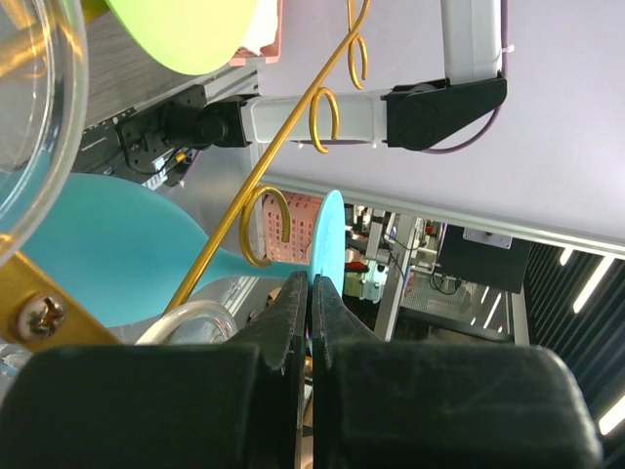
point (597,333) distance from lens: 134.3 inches
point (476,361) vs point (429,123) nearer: point (476,361)
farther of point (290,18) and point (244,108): point (290,18)
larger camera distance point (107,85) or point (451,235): point (451,235)
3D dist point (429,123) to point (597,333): 156.8 inches
